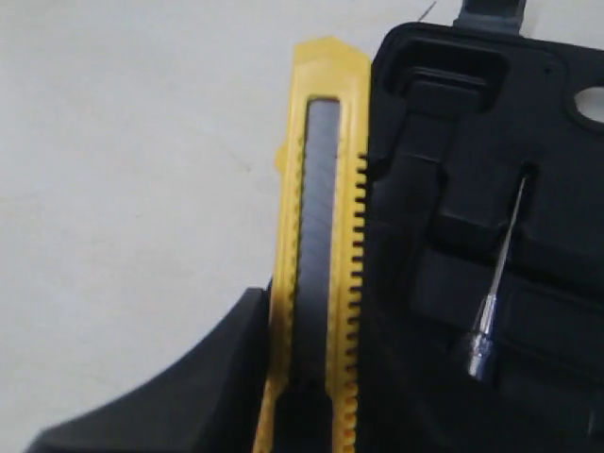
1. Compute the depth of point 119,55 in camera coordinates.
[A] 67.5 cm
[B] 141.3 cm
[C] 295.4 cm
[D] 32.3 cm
[D]
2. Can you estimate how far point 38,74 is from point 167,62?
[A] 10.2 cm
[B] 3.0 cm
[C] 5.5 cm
[A]
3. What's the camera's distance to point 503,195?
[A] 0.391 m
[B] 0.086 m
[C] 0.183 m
[C]
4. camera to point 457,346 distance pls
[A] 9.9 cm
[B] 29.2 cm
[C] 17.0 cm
[C]
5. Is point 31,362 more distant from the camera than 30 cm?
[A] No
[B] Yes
[A]
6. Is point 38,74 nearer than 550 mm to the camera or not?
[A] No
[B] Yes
[B]
